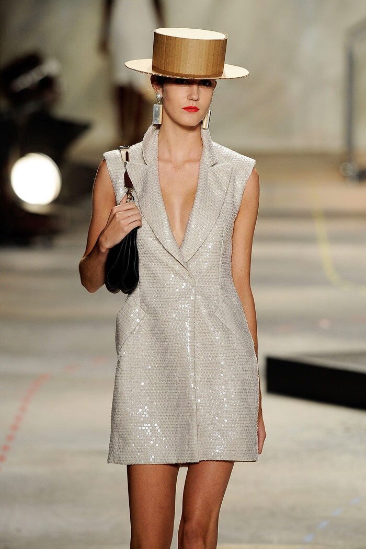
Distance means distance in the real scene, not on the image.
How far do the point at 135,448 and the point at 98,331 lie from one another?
490 inches

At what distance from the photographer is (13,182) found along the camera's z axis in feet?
97.1

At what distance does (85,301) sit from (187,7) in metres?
31.0

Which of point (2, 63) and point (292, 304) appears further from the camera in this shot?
point (2, 63)

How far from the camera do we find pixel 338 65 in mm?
51031

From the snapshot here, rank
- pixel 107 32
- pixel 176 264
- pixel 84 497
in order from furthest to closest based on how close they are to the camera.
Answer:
pixel 107 32, pixel 84 497, pixel 176 264

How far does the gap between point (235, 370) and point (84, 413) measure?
6.87 m

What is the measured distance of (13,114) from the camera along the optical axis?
1227 inches

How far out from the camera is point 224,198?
5730mm

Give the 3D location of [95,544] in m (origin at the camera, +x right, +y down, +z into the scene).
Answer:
(-0.33, 1.04, 8.12)

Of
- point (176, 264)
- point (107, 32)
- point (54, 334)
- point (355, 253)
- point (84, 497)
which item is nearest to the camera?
point (176, 264)

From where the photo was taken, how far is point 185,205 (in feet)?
18.9

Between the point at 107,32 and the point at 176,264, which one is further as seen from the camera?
the point at 107,32

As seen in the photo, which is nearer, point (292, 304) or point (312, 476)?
point (312, 476)

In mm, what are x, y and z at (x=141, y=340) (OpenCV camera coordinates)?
(-110, 176, 5609)

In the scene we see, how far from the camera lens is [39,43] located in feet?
175

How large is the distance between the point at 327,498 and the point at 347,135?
135 feet

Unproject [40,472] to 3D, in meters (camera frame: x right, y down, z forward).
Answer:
(-0.68, 0.95, 10.10)

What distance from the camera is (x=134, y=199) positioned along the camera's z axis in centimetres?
572

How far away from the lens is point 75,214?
128 ft

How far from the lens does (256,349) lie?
584 cm

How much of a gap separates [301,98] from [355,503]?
41977 millimetres

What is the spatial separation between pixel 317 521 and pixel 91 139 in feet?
140
